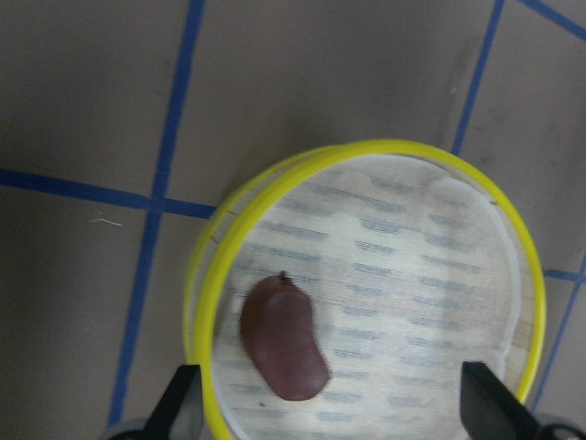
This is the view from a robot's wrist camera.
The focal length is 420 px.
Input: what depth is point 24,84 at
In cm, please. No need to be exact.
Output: 25 cm or so.
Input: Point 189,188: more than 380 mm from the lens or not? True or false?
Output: false
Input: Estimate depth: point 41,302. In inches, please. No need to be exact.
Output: I'd estimate 11 in.
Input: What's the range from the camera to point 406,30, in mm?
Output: About 338 mm.
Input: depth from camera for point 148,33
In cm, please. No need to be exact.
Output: I'd say 27 cm.
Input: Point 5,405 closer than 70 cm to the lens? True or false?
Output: true
